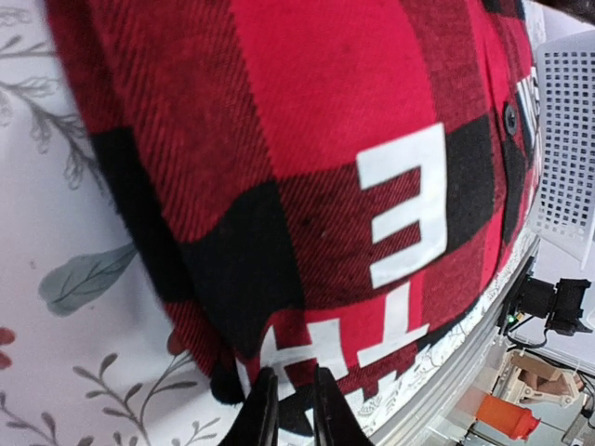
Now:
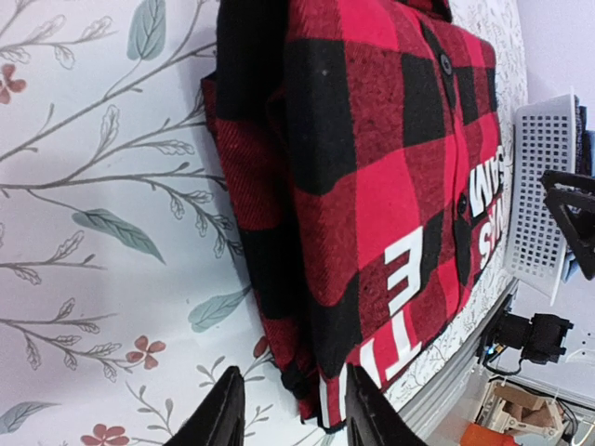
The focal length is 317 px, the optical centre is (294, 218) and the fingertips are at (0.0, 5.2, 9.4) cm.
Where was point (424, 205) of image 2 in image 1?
[451, 91]
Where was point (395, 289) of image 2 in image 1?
[390, 242]
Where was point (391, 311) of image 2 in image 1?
[379, 280]
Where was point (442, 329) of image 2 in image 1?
[469, 308]
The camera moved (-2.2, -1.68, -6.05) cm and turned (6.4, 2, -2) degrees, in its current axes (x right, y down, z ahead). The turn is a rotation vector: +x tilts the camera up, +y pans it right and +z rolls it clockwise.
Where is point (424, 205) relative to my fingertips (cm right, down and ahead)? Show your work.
In image 1: (451, 91)
Lens distortion: too large to triangulate
Depth: about 13.5 cm
Right of the camera: about 5.9 cm
Down from the camera: about -0.6 cm
Offset = (right, down, depth) - fingertips = (5.9, -0.6, 13.5) - (0.0, 5.2, 9.4) = (5.9, -5.8, 4.1) cm
Between the fingers? no
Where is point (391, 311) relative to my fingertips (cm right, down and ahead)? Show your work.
In image 1: (379, 280)
Lens distortion: too large to triangulate
Depth: about 13.6 cm
Right of the camera: about 4.4 cm
Down from the camera: about 4.2 cm
Offset = (right, down, depth) - fingertips = (4.4, 4.2, 13.6) - (0.0, 5.2, 9.4) = (4.4, -1.0, 4.2) cm
Between the fingers? no
